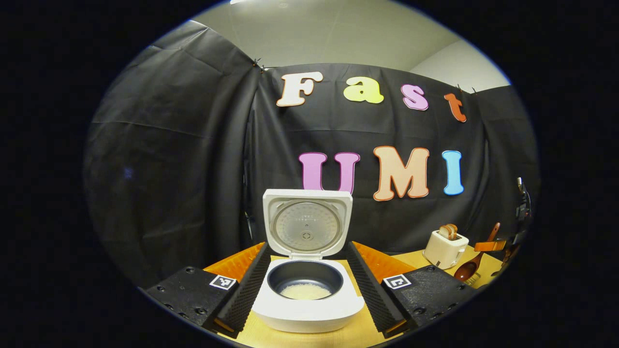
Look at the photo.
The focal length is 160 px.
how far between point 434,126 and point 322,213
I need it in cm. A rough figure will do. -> 87 centimeters
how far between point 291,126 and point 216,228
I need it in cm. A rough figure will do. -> 74 centimeters
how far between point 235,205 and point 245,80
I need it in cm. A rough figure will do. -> 86 centimeters
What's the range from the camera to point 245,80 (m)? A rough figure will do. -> 0.74 meters
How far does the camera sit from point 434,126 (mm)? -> 648 millimeters
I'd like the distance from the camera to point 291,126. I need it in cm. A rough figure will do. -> 85 centimeters
